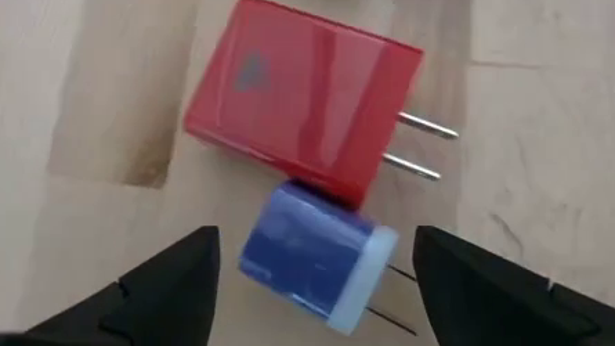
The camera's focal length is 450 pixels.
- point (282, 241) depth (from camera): 5 inches
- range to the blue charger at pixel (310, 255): 4 inches
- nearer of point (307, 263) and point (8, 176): point (307, 263)
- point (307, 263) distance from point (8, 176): 5 inches
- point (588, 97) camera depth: 6 inches
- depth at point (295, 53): 5 inches
